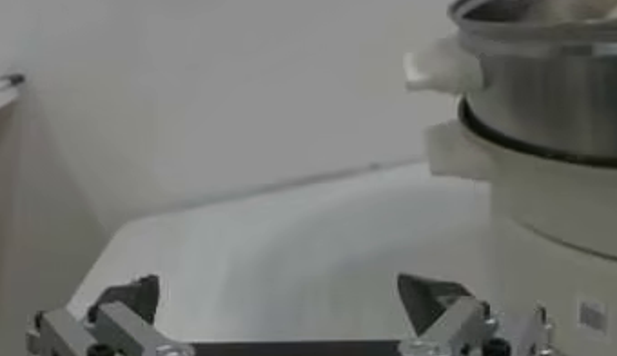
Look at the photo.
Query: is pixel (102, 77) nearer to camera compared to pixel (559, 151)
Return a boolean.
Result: False
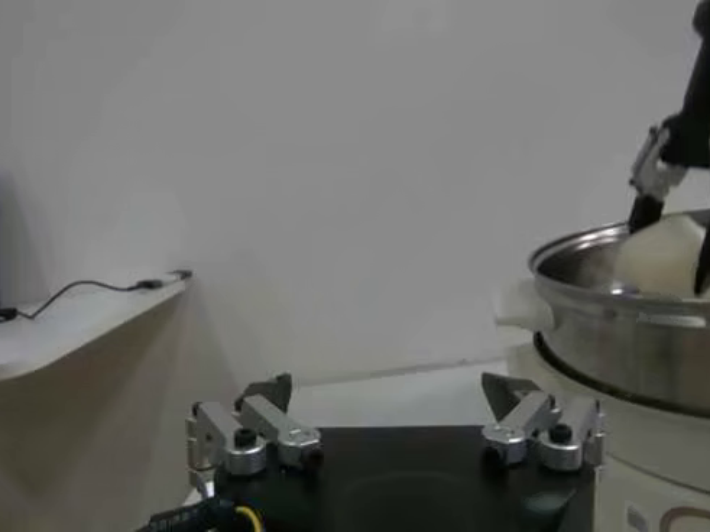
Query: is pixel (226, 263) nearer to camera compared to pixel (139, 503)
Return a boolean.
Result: True
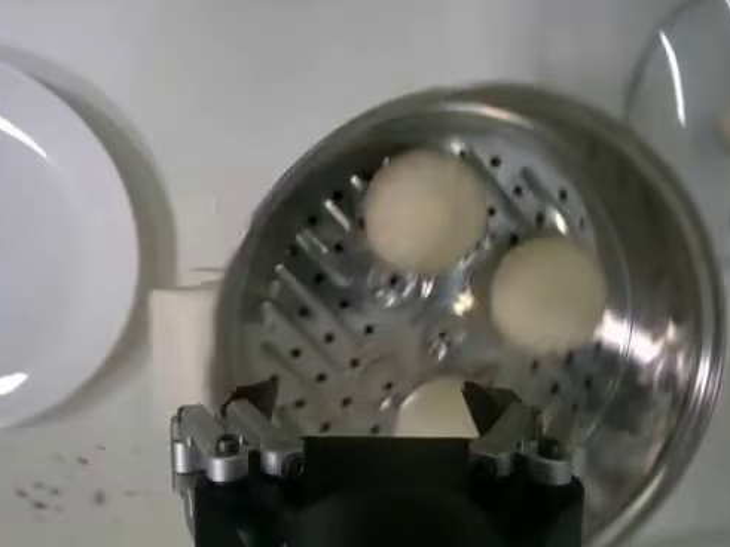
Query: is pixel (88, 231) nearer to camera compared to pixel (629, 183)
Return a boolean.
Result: False
